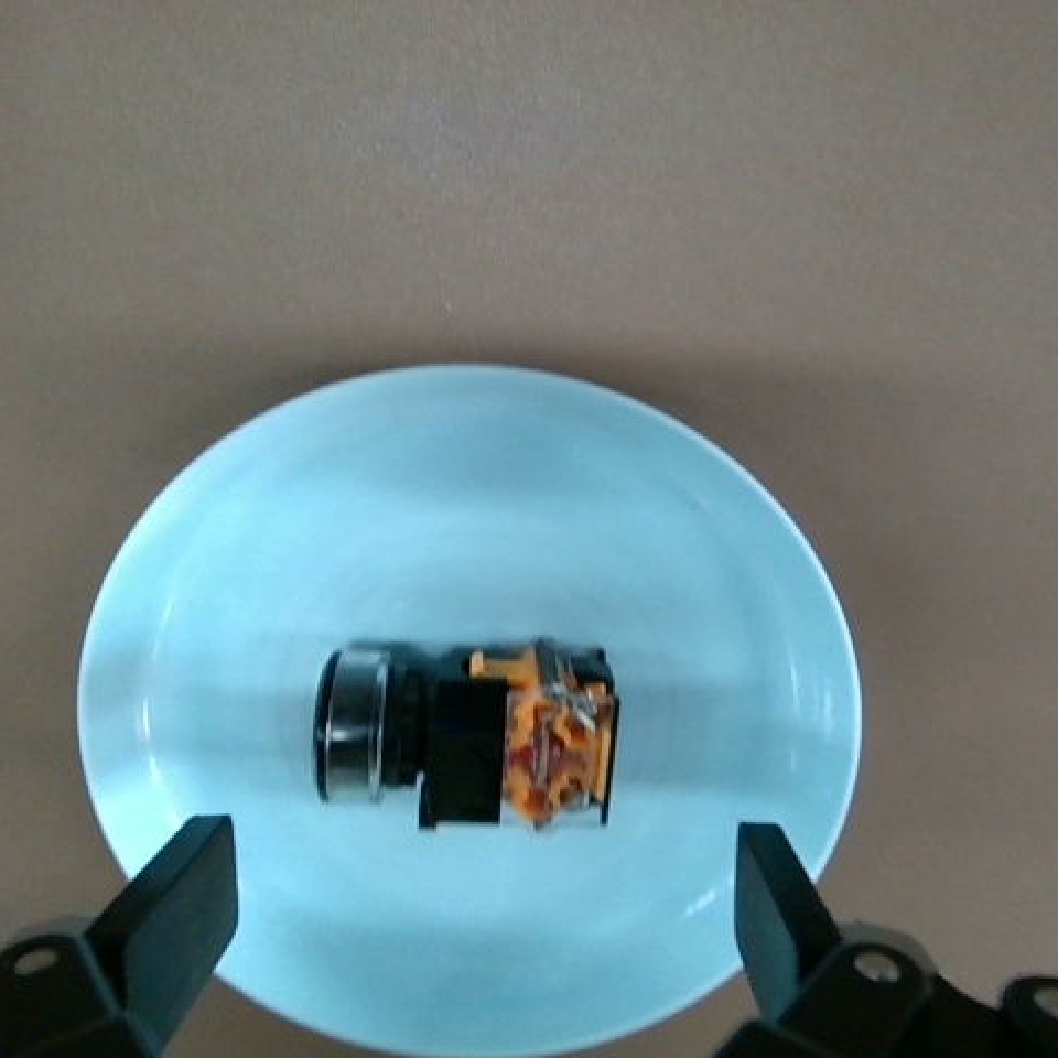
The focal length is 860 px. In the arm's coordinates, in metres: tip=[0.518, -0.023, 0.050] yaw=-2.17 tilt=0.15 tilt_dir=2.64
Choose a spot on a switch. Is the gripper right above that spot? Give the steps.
Switch: pixel (468, 739)
Spot straight below the gripper: (497, 776)
Offset right in the image ≈ -0.006 m
Offset up in the image ≈ 0.009 m
Image right, in the arm's axes = (cos(yaw), sin(yaw)) = (cos(-2.17), sin(-2.17)) = (-0.564, -0.826)
Image up, in the arm's axes = (-sin(yaw), cos(yaw)) = (0.826, -0.564)
Move = offset right * image right + offset up * image up = -0.006 * (-0.564, -0.826) + 0.009 * (0.826, -0.564) = (0.011, 0.000) m
Goal = tip + move = (0.518, -0.023) + (0.011, 0.000) = (0.529, -0.023) m
Distance to move = sqrt(0.011^2 + 0.000^2) = 0.011 m
Lined up (within 0.02 m)? 0.011 < 0.02, so yes
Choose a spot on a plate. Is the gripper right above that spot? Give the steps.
Plate: pixel (481, 532)
Spot straight below the gripper: (497, 776)
Offset right in the image ≈ -0.003 m
Offset up in the image ≈ 0.047 m
Image right, in the arm's axes = (cos(yaw), sin(yaw)) = (cos(-2.17), sin(-2.17)) = (-0.564, -0.826)
Image up, in the arm's axes = (-sin(yaw), cos(yaw)) = (0.826, -0.564)
Move = offset right * image right + offset up * image up = -0.003 * (-0.564, -0.826) + 0.047 * (0.826, -0.564) = (0.041, -0.024) m
Goal = tip + move = (0.518, -0.023) + (0.041, -0.024) = (0.559, -0.047) m
Distance to move = sqrt(0.041^2 + (-0.024)^2) = 0.048 m
Lined up (within 0.02 m)? 0.048 >= 0.02, so no
